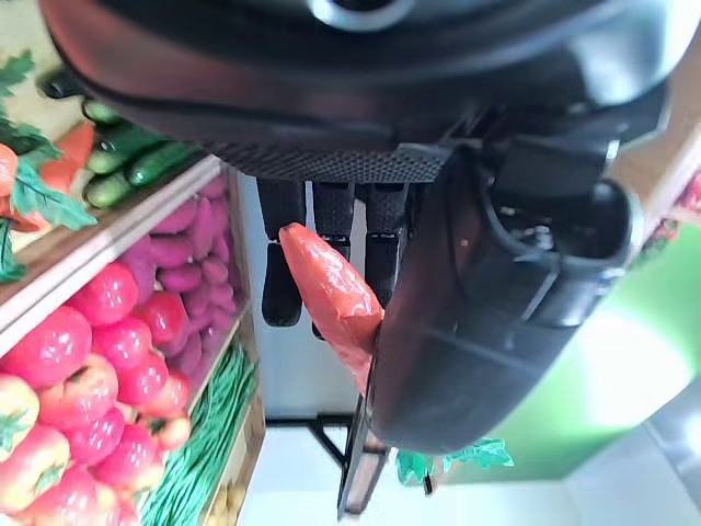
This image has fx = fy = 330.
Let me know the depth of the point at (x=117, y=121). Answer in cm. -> approximately 37.5 cm
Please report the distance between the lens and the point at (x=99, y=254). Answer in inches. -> approximately 13.5 in
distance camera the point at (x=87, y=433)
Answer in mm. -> approximately 337 mm
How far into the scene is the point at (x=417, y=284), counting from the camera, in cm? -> approximately 6.6 cm
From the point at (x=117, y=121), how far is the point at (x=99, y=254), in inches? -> approximately 6.2 in
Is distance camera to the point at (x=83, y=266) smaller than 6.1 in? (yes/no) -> no
